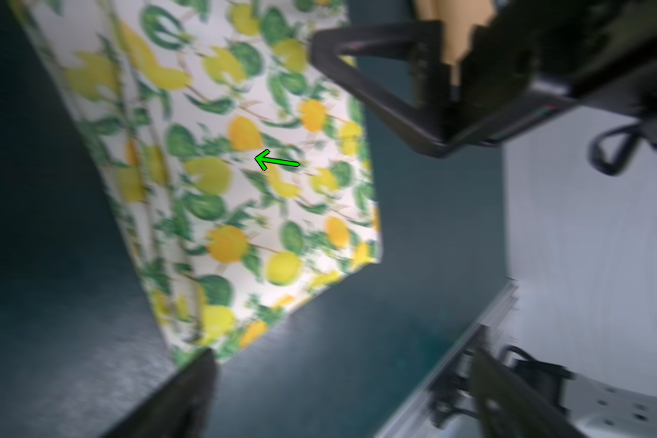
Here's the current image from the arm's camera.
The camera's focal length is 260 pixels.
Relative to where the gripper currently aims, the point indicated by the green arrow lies 2.1 in to the left and 1.9 in up.
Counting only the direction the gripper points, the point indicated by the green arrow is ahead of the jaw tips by 4.1 in.
